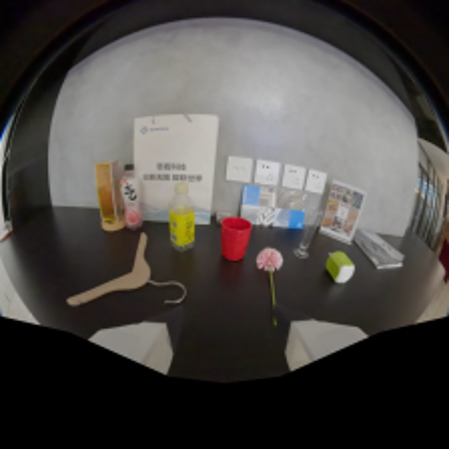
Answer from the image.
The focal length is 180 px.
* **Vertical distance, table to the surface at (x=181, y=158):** 21.9 cm
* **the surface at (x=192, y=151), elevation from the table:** 24.1 cm
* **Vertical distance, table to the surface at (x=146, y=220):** 0.0 cm
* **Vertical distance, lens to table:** 26.9 cm
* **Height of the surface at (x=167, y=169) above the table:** 18.5 cm
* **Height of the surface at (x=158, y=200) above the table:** 7.9 cm
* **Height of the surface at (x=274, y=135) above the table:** 32.4 cm
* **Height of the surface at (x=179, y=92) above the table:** 46.4 cm
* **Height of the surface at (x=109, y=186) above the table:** 14.4 cm
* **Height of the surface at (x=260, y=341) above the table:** 0.0 cm
